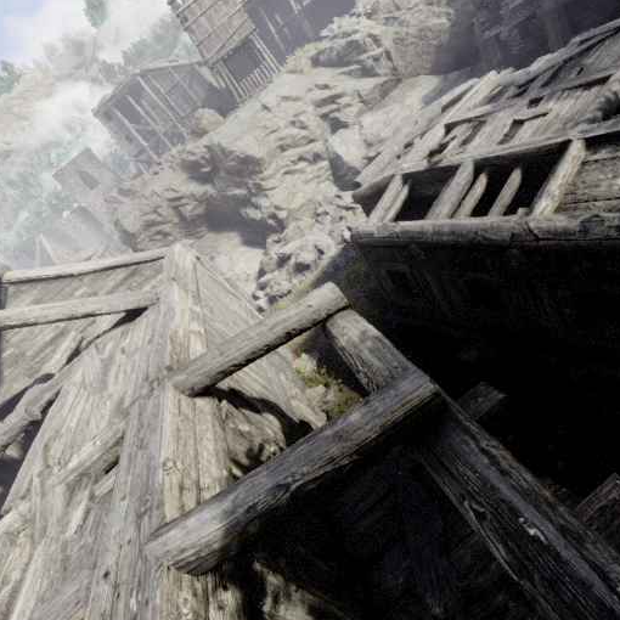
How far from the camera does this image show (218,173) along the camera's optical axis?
2081 centimetres

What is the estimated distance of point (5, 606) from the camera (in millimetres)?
3854

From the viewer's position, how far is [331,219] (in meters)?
17.9

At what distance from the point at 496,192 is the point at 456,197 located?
1.10 meters

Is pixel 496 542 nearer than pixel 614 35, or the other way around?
pixel 496 542

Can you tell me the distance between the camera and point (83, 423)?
19.9ft

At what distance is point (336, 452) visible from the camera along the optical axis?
2931 mm

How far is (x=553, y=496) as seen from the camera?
95.4 inches

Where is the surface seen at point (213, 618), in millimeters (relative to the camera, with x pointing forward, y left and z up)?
(2689, 654, -2102)

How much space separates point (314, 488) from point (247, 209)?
19.0 m

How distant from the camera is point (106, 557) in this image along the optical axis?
3.08m

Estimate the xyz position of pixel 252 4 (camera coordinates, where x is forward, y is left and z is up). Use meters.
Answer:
(28.77, 4.20, 22.53)

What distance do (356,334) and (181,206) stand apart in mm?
19639

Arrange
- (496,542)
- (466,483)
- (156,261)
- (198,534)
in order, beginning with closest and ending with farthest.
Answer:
(496,542)
(466,483)
(198,534)
(156,261)

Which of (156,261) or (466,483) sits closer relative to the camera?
(466,483)

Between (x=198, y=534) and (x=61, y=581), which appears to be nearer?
(x=198, y=534)

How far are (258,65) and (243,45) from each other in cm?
270

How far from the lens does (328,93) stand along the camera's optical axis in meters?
19.7

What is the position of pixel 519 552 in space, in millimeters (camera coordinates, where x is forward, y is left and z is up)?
(2193, -1208, -1393)

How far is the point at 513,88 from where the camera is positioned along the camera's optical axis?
9789mm

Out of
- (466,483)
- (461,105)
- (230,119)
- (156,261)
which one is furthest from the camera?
(230,119)

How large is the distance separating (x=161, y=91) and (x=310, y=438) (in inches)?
1956

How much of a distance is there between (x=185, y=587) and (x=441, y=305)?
7719 millimetres
